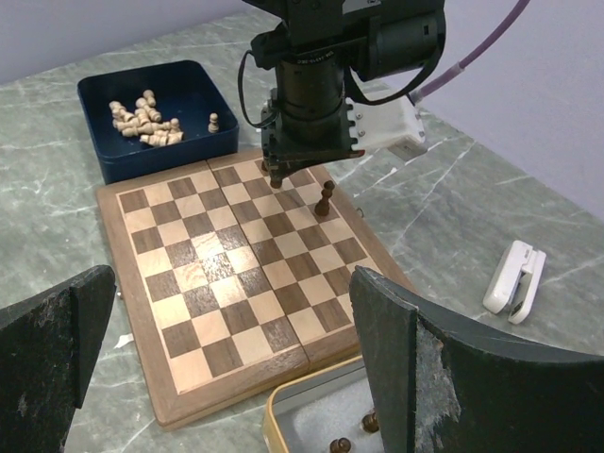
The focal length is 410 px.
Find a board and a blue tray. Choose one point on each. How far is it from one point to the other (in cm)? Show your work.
Board: at (235, 264), depth ≈ 44.0 cm
Blue tray: at (179, 82), depth ≈ 64.7 cm
Gap across the image ≈ 28.4 cm
Depth gap = 64.7 - 44.0 = 20.7 cm
Straight-line distance = sqrt(gap across the image^2 + depth gap^2) = sqrt(28.4^2 + 20.7^2) = 35.1 cm
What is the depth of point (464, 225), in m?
0.530
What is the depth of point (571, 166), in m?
0.555
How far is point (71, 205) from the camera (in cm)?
51.0
